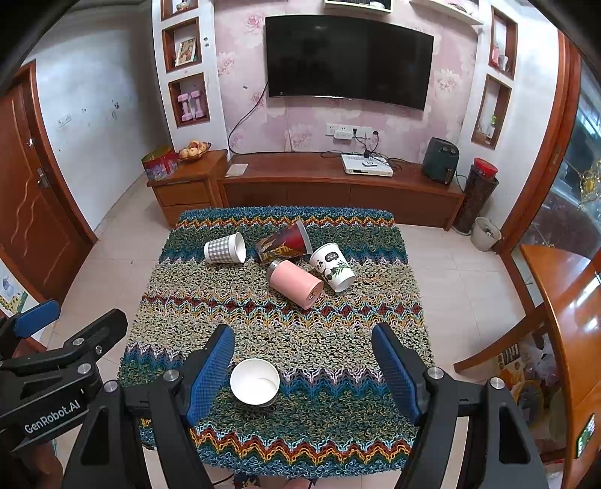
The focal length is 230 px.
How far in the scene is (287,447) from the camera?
29.5cm

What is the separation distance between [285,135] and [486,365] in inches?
78.40

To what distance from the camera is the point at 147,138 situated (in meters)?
2.04

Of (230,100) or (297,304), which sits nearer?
(297,304)

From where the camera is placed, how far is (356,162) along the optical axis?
1409 millimetres

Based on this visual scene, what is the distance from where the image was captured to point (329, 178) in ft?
4.42

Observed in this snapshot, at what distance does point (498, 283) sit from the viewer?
1.27 m

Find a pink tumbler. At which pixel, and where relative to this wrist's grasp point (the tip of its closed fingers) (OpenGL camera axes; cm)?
(295,283), offset (-1.7, 0.4, -30.4)

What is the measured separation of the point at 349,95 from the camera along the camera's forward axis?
118.6 centimetres

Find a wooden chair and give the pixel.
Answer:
[563,319]

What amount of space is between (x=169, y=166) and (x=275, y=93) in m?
0.83

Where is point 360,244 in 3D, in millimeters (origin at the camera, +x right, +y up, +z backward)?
(143, 53, -572)

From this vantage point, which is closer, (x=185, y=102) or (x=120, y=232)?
(x=185, y=102)

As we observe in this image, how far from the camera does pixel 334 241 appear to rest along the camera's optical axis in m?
0.58

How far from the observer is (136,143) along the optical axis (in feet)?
6.18

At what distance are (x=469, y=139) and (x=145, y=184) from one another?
3199 millimetres

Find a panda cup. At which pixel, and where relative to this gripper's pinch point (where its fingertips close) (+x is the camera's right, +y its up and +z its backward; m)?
(332,267), offset (0.055, 0.033, -0.326)

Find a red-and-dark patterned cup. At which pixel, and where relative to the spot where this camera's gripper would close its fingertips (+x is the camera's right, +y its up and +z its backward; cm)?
[284, 241], offset (-4.4, 8.8, -36.4)

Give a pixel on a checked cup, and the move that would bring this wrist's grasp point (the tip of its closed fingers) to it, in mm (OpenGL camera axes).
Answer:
(224, 248), offset (-176, 75, -363)

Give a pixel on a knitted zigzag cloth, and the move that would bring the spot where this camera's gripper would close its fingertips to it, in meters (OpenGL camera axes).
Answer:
(319, 339), offset (0.027, -0.101, -0.290)

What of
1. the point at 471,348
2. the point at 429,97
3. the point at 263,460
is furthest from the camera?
the point at 429,97

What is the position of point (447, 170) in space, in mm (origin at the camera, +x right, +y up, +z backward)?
(993, 656, -1292)

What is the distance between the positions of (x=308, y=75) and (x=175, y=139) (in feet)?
3.45
